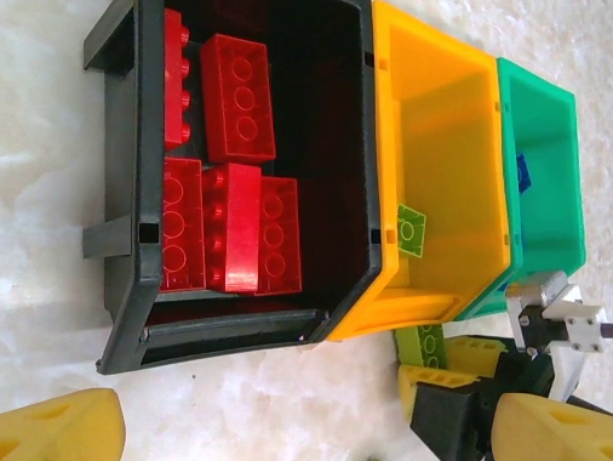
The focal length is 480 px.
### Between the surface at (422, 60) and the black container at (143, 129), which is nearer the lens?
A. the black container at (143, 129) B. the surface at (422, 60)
A.

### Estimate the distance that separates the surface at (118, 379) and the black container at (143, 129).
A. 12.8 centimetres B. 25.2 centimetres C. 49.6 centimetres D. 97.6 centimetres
A.

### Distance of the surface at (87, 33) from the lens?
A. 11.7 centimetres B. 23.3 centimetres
B.

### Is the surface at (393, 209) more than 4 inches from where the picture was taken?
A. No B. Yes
B.

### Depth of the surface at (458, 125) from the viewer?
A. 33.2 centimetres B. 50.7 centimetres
A.

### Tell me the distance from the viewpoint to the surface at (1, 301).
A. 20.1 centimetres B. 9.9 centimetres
A.

